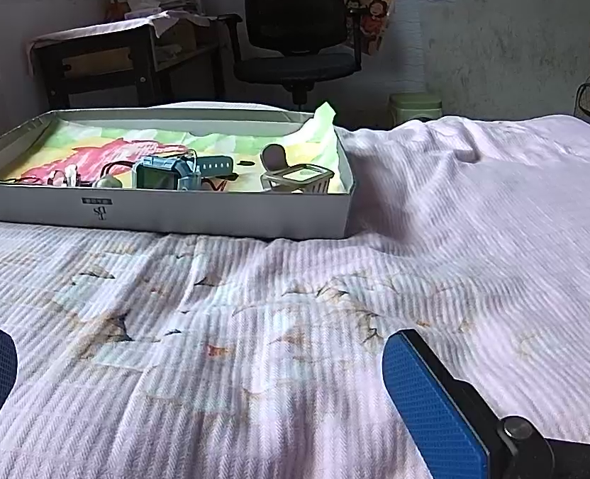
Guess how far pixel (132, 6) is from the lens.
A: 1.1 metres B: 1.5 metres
B: 1.5 metres

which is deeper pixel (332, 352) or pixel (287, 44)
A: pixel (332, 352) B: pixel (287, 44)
B: pixel (287, 44)

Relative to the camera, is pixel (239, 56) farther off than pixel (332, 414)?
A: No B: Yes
B: Yes

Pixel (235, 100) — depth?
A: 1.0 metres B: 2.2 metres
B: 2.2 metres

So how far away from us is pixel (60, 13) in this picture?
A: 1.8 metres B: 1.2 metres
B: 1.2 metres

